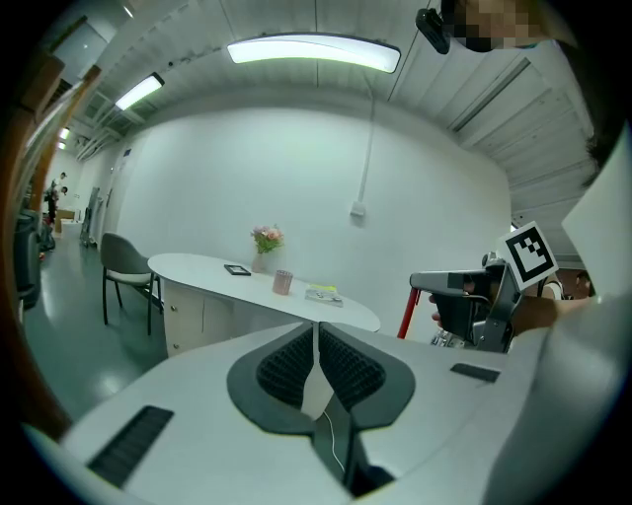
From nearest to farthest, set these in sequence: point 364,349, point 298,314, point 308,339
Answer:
point 364,349, point 308,339, point 298,314

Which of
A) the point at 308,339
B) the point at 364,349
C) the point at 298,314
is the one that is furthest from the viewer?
the point at 298,314

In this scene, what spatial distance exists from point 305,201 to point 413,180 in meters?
0.909

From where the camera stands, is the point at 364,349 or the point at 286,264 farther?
the point at 286,264

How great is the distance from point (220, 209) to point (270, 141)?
2.343 ft

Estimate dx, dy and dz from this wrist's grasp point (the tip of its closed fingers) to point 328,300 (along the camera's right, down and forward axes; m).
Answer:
(0.053, 0.193, 0.616)

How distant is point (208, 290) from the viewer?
1.633ft

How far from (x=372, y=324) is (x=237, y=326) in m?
0.643

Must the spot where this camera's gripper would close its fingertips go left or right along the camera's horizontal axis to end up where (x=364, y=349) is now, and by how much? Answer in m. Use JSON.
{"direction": "right", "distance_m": 0.017}

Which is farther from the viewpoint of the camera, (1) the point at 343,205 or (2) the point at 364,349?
(1) the point at 343,205

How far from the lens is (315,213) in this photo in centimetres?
106.1

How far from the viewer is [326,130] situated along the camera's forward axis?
3.483 feet

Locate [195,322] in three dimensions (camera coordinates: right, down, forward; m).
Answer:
(-0.603, 0.353, 0.582)

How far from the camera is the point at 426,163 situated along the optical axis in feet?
3.413

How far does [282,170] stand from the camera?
42.13 inches

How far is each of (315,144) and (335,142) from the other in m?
0.163

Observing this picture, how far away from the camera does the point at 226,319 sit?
2.117ft

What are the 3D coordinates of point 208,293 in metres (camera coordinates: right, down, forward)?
(-0.420, 0.165, 0.500)

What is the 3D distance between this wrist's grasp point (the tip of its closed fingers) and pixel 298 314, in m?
0.467

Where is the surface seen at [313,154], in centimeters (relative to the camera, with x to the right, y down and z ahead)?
(-2.1, -77.3, 106.3)

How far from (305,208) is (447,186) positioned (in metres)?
1.305

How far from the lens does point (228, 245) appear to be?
108.5cm

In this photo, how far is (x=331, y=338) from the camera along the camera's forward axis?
89 mm

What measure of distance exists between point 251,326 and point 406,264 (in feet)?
3.648

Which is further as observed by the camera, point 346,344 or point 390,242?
point 390,242

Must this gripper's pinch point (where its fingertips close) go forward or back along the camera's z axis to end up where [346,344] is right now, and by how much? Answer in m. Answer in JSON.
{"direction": "back", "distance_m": 0.034}

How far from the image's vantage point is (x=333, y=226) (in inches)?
41.64
